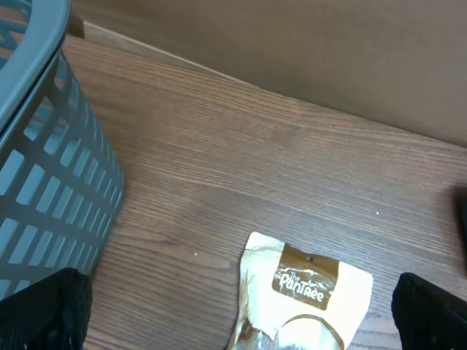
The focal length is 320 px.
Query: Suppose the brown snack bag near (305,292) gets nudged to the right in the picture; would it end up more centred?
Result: No
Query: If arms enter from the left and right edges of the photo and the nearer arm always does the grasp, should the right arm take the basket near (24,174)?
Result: No
